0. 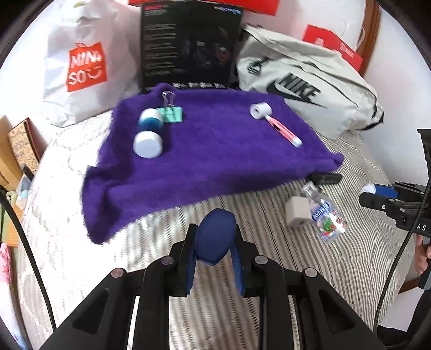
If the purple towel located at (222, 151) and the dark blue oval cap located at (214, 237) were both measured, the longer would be the purple towel.
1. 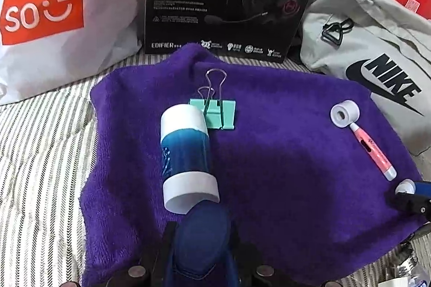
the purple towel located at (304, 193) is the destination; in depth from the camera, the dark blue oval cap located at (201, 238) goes farther
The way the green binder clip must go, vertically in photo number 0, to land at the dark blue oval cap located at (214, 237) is down.
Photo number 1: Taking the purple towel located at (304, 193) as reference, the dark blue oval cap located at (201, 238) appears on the left side in the photo.
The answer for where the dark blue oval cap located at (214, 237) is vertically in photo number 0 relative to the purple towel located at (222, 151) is down.
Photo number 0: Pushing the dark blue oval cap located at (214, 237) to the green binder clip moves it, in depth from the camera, farther
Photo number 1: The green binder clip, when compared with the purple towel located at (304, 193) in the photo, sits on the left.
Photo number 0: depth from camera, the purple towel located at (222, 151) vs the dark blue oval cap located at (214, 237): farther
